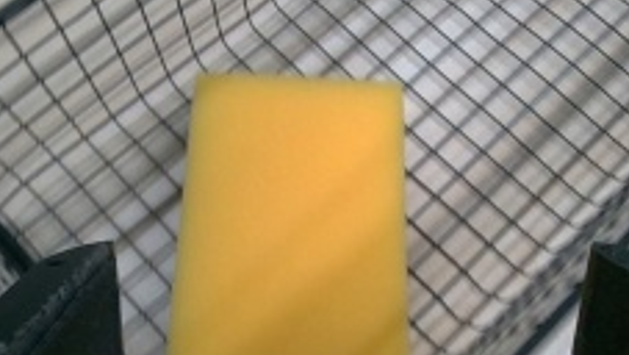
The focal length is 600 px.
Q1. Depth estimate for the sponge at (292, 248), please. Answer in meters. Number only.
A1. 0.177

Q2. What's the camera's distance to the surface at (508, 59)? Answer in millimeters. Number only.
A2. 242

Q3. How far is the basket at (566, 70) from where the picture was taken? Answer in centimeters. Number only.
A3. 24.1

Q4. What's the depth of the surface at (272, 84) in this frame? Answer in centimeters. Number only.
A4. 19.9

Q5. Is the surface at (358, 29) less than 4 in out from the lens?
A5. no

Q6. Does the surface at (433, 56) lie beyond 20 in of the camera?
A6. no

